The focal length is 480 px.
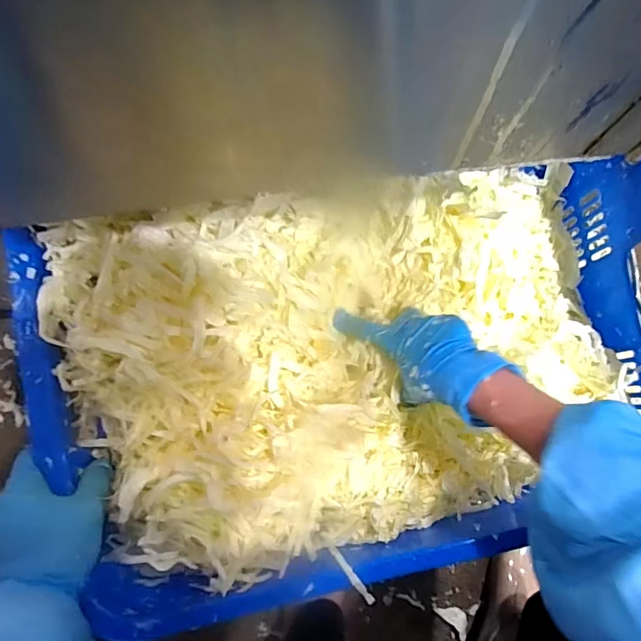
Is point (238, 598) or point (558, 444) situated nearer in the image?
point (558, 444)

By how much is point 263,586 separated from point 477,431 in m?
0.255

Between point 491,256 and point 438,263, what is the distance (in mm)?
57

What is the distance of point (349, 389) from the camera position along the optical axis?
48.1 cm

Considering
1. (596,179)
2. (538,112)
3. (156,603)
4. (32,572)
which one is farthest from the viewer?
(596,179)

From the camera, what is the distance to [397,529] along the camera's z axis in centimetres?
41.9

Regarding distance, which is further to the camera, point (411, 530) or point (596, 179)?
point (596, 179)

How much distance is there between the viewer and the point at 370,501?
0.422m

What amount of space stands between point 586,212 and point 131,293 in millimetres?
502

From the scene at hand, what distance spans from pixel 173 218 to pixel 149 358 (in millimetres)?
118

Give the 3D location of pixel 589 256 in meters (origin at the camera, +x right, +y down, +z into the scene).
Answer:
(0.330, -0.077, 0.551)

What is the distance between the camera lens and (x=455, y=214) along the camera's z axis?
485 mm

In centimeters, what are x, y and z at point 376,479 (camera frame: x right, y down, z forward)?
(5.4, 15.1, 42.7)

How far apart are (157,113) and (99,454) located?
1.036 feet

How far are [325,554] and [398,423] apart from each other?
147 millimetres

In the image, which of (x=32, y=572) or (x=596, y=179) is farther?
(x=596, y=179)

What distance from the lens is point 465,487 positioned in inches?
18.23

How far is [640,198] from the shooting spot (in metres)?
0.457

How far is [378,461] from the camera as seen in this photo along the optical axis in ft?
1.438

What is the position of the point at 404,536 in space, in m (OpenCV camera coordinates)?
(0.081, 0.207, 0.424)

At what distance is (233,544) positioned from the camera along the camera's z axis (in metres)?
0.381

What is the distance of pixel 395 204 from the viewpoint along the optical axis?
49.1 cm

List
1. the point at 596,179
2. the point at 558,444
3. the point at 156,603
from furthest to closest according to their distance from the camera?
the point at 596,179 > the point at 156,603 > the point at 558,444
